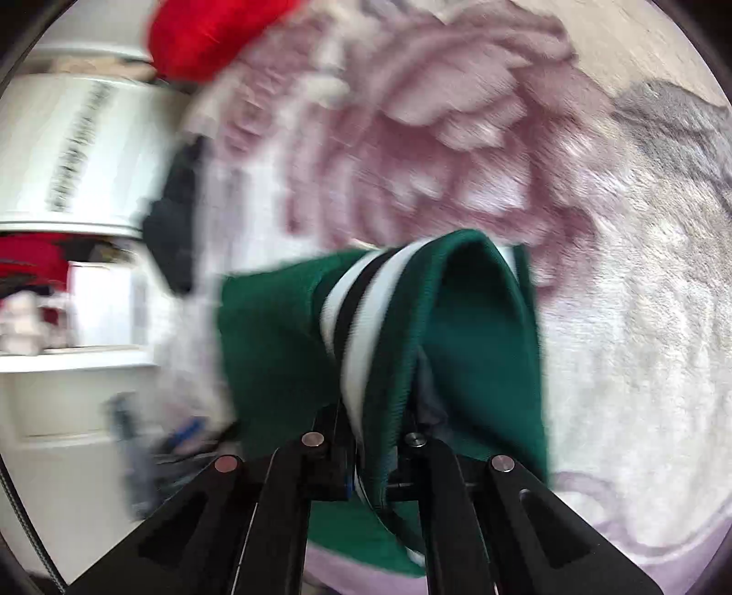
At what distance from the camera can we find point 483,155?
8.95 inches

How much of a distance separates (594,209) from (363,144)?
0.895 feet

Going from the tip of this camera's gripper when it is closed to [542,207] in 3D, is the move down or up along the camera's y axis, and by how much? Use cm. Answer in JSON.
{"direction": "up", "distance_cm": 12.8}

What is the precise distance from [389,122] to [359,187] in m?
0.095

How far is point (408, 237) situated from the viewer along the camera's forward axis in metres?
0.276

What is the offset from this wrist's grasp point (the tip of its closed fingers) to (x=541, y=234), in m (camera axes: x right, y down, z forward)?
(0.152, -0.102, 0.072)

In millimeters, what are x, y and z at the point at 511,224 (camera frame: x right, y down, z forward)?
(132, -77, 218)

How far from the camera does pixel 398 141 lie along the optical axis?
282mm

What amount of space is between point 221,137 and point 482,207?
70.5 cm

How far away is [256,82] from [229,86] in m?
0.236

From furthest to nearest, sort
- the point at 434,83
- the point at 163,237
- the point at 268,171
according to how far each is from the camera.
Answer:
the point at 163,237, the point at 268,171, the point at 434,83

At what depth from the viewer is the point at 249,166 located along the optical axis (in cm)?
46.8

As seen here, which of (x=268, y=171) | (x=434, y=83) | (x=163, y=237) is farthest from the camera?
(x=163, y=237)

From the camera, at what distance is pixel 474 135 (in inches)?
9.07

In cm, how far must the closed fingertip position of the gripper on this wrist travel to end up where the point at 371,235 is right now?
21.0

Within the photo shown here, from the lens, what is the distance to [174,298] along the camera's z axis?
71.9 cm

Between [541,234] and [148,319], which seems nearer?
[541,234]

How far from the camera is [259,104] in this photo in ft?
1.561

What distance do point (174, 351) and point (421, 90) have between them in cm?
89.3

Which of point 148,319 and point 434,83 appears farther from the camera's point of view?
point 148,319

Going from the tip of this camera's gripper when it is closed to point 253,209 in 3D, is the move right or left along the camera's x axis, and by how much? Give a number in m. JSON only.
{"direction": "left", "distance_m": 0.194}

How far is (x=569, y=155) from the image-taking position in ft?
0.572

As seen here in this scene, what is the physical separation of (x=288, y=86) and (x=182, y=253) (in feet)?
1.533

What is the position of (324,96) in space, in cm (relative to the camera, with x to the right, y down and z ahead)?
(-6.4, -34.7, 35.6)

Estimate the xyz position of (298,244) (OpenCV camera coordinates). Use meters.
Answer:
(-0.091, -0.092, 0.374)

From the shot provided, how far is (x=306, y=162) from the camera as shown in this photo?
0.370 metres
